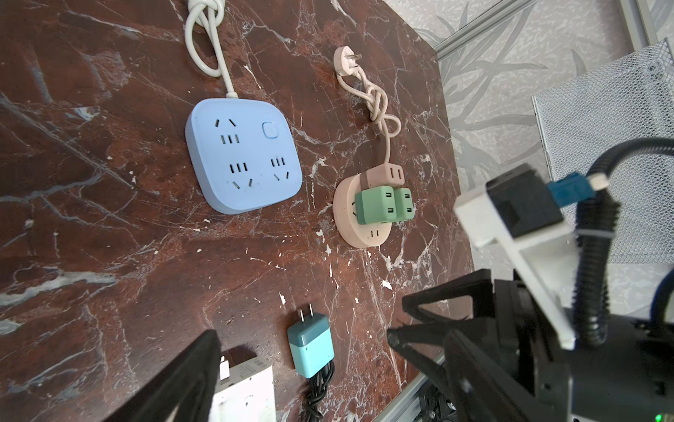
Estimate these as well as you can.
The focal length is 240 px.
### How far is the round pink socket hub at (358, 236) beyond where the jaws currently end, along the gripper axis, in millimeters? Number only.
204

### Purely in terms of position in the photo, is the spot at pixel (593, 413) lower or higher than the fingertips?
lower

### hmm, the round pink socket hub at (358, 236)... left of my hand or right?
right

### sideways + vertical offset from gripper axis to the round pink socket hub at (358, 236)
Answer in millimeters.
right 34; down 82

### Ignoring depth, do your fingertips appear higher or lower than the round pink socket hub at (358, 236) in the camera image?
lower

